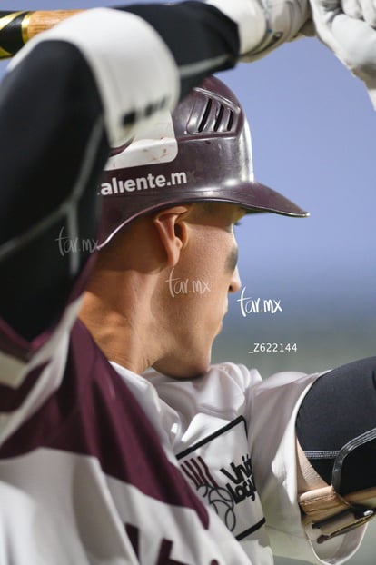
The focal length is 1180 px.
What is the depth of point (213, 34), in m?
0.936
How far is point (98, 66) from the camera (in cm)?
86.7
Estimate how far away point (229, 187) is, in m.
1.386
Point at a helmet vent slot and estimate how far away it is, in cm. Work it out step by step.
Pixel: (205, 115)
Endpoints: (200, 132), (210, 99)
Apparent size = sqrt((210 - 200)**2 + (132 - 99)**2) = 34 px
Actual size ~ 4.0 cm
Depth = focal length * actual size / apparent size = 1180 * 4.0 / 34 = 138.8 cm
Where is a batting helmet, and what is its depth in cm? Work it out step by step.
Pixel: (187, 163)
Endpoints: (100, 193), (249, 143)
Apparent size = sqrt((249 - 100)**2 + (193 - 143)**2) = 157 px
Actual size ~ 18.3 cm
Depth = focal length * actual size / apparent size = 1180 * 18.3 / 157 = 137.5 cm
